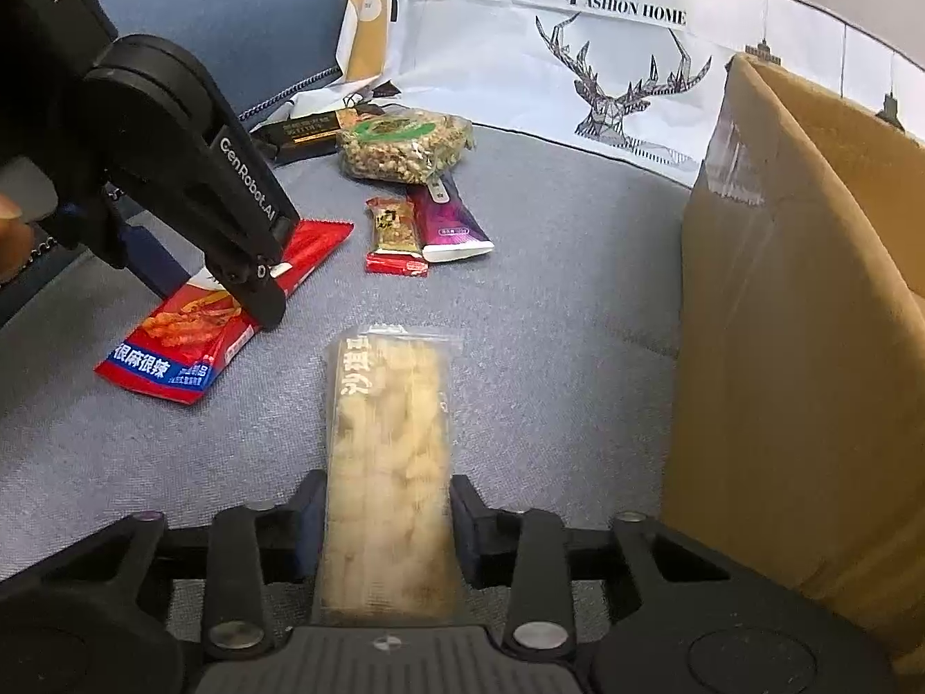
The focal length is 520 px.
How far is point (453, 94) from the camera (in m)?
0.478
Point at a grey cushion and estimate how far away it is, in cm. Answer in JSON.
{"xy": [534, 343], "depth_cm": 23.8}
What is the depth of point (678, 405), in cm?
20.5
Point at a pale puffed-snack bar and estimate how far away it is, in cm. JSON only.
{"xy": [390, 454], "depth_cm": 14.0}
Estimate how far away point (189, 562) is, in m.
0.082
